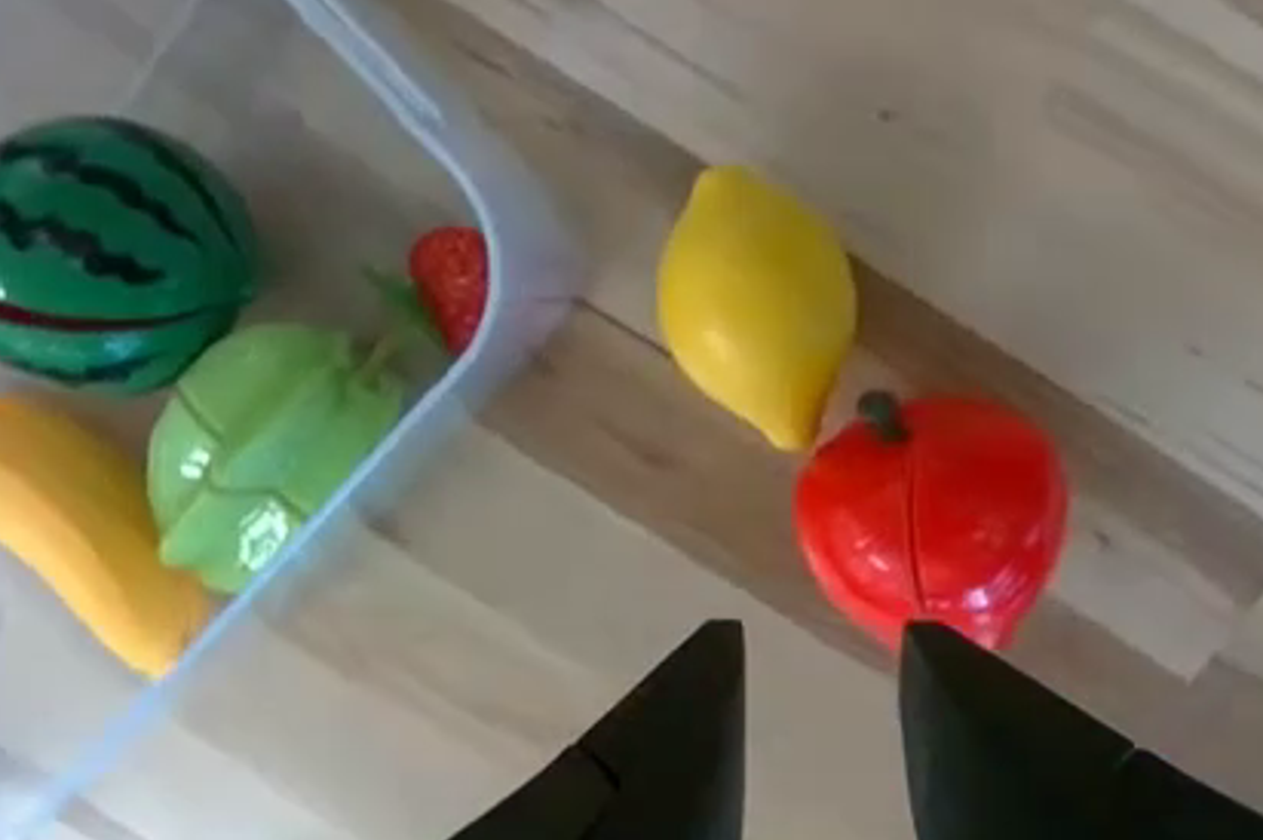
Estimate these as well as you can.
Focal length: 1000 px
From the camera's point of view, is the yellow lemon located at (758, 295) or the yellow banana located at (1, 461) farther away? the yellow banana
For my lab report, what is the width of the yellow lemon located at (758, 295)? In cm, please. 4.4 centimeters
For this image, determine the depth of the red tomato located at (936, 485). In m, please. 0.206 meters
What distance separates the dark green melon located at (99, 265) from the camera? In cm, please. 21.1 centimeters
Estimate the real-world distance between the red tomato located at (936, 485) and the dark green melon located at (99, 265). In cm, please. 18.4 centimeters
